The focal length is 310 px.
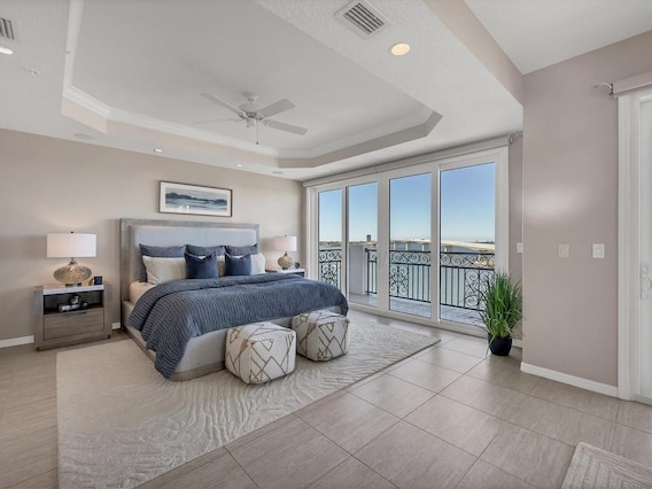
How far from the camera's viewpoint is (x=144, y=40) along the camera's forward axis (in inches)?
97.4

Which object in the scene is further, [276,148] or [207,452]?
[276,148]

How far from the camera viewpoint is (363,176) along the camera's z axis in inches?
217

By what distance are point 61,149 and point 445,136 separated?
192 inches

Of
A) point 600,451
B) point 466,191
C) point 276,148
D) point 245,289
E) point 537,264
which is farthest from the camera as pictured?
point 276,148

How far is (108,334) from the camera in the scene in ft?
12.9

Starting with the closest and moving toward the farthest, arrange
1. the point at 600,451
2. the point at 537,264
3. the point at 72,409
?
the point at 600,451 < the point at 72,409 < the point at 537,264

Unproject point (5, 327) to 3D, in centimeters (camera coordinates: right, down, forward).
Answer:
(-375, 97, 364)

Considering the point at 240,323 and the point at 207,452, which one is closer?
the point at 207,452

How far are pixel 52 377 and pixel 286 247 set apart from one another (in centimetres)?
367

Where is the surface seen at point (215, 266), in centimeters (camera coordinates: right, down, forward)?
(-159, 32, 445)

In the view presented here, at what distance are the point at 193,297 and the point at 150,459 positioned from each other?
1436 millimetres

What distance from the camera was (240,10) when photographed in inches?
83.9

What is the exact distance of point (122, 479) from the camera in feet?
5.36

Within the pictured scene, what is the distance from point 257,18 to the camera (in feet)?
7.23

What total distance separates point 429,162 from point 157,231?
4.17m

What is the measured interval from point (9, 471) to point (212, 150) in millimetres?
4127

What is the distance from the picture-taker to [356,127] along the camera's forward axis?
14.6 ft

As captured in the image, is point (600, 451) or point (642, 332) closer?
point (600, 451)

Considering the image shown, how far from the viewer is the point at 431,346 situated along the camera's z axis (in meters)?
3.68

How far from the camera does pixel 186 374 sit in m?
2.77

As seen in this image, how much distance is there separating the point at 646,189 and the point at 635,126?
1.64 ft

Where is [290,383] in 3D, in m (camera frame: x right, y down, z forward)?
(-0.30, 1.21, 2.69)
